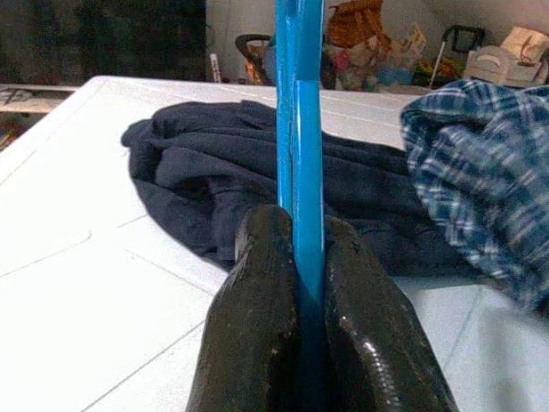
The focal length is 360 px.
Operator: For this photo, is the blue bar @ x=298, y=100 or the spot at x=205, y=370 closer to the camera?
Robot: The spot at x=205, y=370
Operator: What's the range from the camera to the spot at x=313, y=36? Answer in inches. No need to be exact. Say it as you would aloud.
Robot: Three inches
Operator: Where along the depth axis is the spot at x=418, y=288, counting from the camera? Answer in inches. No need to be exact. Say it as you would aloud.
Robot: Nine inches
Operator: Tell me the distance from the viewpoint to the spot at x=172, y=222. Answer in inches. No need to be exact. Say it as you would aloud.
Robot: Ten inches
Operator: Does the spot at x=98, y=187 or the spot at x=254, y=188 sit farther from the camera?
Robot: The spot at x=98, y=187
